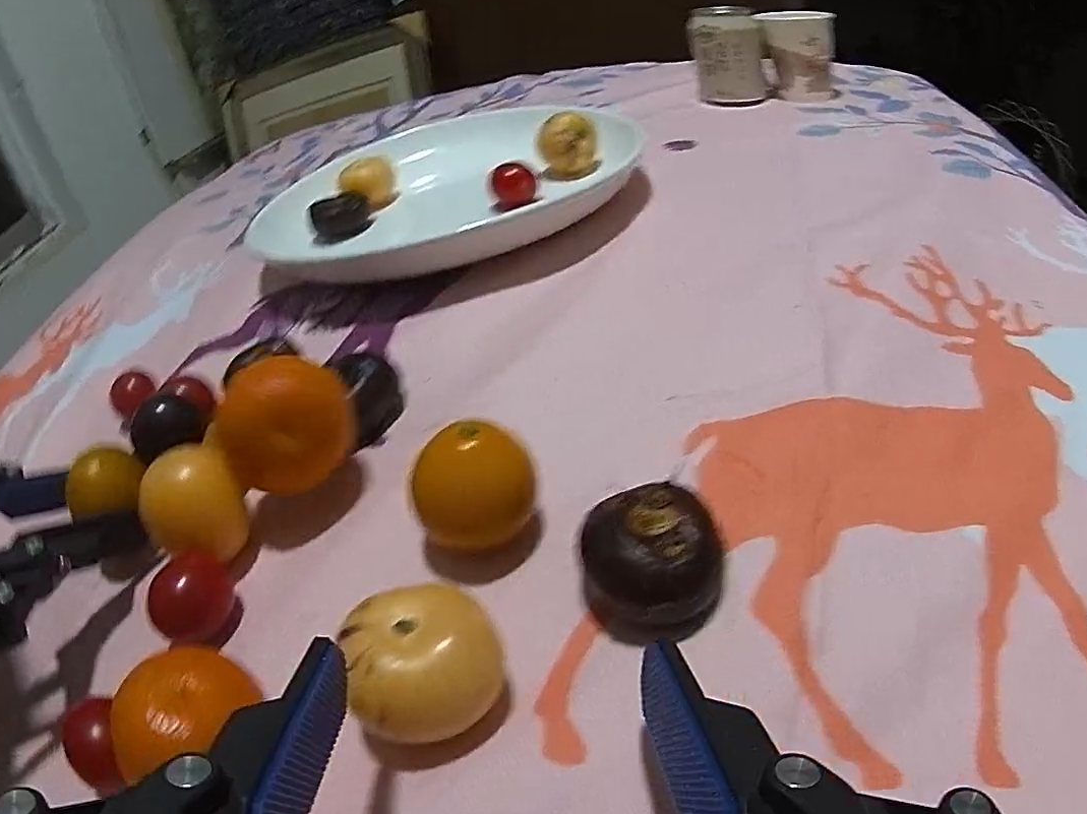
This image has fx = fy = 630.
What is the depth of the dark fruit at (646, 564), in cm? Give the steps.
Physical size: about 3.7 cm
Opposite edges: (582, 575), (724, 552)
Apparent size = sqrt((724 - 582)^2 + (575 - 552)^2) = 144 px
Distance from the camera = focal length * physical size / apparent size = 630 * 3.7 / 144 = 16.2 cm
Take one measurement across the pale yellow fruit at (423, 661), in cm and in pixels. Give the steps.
Physical size: about 3.8 cm
Opposite edges: (412, 585), (436, 743)
Apparent size = sqrt((436 - 412)^2 + (743 - 585)^2) = 160 px
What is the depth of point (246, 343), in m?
0.329
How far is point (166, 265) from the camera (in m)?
0.465
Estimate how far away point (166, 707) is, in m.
0.131
